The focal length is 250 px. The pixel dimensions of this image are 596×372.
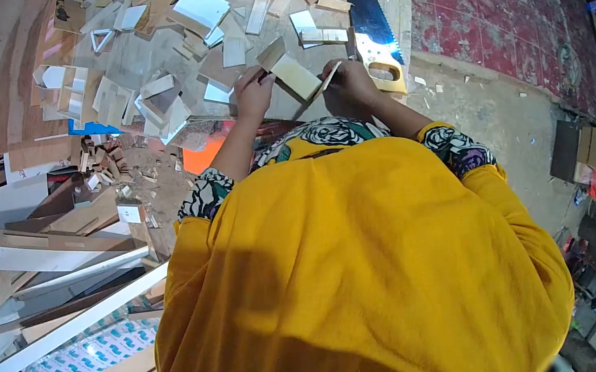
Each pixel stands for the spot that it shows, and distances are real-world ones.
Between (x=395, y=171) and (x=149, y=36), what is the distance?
2.031ft

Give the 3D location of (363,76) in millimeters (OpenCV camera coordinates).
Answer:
(121, -203, 426)

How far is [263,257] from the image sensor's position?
0.661 feet

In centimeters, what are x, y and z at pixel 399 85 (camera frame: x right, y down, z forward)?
(21.8, -21.5, 48.1)

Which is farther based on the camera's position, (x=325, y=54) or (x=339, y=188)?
(x=325, y=54)

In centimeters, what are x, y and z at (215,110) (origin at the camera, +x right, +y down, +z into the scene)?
(-18.2, -16.7, 51.8)

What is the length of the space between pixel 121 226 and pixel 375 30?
1663 millimetres

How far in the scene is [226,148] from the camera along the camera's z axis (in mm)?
414

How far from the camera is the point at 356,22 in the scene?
45.1cm

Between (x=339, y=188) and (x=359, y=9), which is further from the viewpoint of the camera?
(x=359, y=9)

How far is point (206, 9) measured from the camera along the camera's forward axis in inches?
17.04

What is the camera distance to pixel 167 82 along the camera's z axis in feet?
1.527

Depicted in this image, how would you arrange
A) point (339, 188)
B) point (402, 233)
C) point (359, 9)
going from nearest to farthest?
point (402, 233)
point (339, 188)
point (359, 9)

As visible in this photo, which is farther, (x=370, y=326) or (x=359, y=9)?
(x=359, y=9)

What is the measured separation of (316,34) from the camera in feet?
1.516

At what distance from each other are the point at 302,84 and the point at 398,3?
319mm

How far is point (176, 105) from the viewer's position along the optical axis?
1.605 ft

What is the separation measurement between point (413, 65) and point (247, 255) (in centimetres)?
131.6

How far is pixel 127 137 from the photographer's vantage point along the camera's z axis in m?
1.297

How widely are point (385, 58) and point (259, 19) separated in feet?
0.936

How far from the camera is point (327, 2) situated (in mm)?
433

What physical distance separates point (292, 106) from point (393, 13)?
0.333m

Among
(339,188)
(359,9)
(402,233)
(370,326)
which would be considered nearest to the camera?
(370,326)
